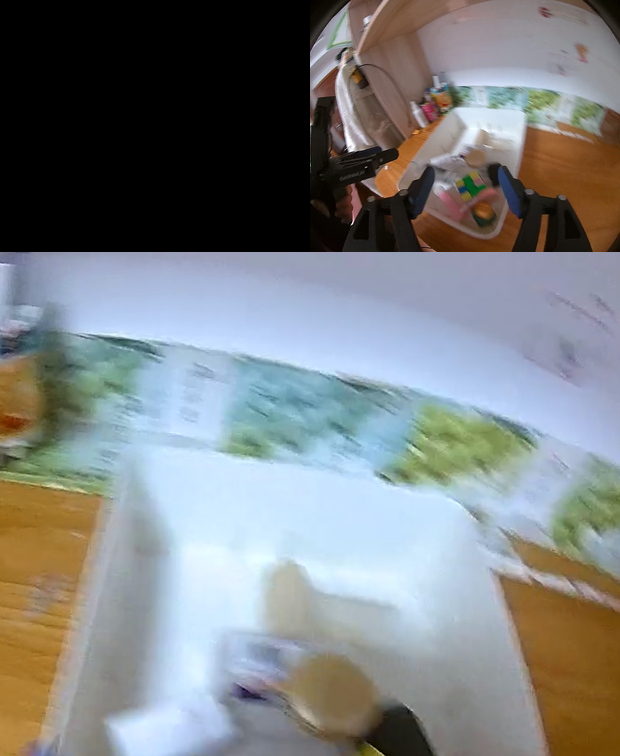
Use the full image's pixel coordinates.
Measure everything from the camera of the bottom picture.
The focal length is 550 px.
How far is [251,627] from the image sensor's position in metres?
0.331

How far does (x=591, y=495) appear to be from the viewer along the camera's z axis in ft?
1.680

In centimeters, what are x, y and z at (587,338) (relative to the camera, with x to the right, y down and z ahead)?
(25.4, -15.9, 43.5)

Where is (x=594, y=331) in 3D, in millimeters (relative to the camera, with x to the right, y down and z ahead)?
(262, -168, 432)

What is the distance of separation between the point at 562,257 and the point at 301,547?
0.343 m

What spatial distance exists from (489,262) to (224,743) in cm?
40.5

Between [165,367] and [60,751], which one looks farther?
[165,367]

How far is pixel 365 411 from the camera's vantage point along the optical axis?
1.512 ft

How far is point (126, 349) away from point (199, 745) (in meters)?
0.324

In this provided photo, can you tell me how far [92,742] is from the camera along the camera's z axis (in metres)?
0.224

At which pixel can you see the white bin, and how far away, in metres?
(515, 665), 0.278 metres

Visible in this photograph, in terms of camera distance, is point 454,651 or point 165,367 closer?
point 454,651

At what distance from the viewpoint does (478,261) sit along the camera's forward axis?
0.403m

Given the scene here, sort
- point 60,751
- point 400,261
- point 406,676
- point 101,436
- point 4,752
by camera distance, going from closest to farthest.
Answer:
point 60,751 < point 4,752 < point 406,676 < point 400,261 < point 101,436

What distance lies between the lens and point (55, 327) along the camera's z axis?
1.347 feet

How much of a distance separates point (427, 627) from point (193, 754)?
0.645ft

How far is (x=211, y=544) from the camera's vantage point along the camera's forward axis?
0.374m

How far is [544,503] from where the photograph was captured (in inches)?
20.35
